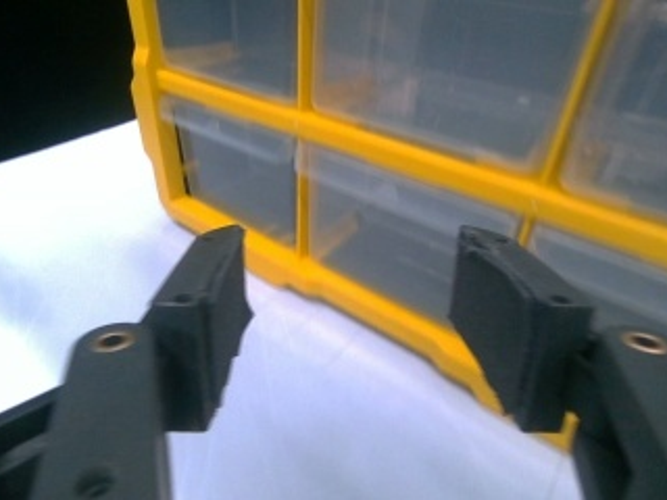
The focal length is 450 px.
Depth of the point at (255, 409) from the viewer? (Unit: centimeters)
23.0 cm.
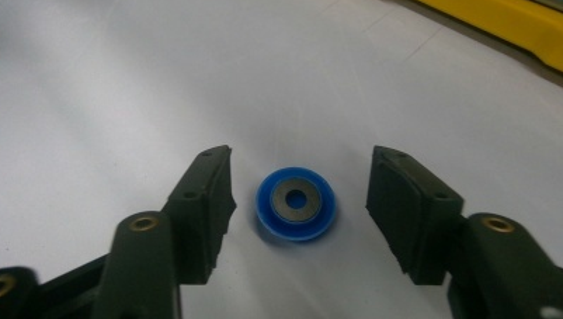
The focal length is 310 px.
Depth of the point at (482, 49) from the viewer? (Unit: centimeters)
17.0 cm.
